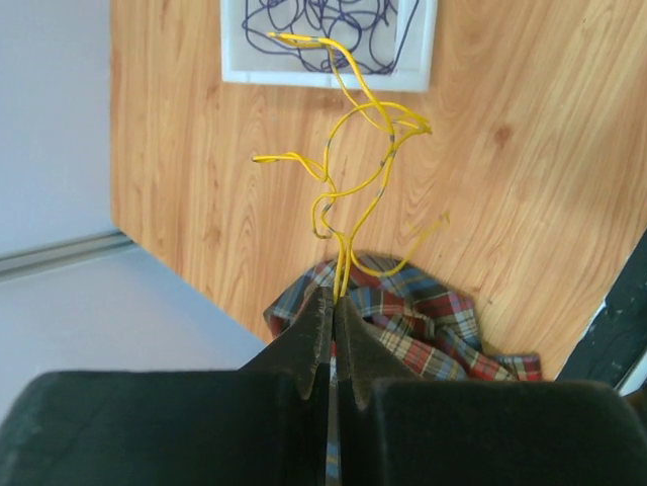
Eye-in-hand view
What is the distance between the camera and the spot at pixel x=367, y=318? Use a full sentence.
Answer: In camera coordinates, the spot at pixel x=367, y=318 has a depth of 391 millimeters.
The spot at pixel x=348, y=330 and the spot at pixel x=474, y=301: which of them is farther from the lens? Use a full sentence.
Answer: Of the spot at pixel x=348, y=330 and the spot at pixel x=474, y=301, the one farther from the camera is the spot at pixel x=474, y=301.
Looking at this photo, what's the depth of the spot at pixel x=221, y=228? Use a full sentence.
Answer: Along the camera's viewing axis, the spot at pixel x=221, y=228 is 580 millimeters out.
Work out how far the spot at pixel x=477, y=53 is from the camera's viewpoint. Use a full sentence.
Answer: In camera coordinates, the spot at pixel x=477, y=53 has a depth of 330 millimeters.
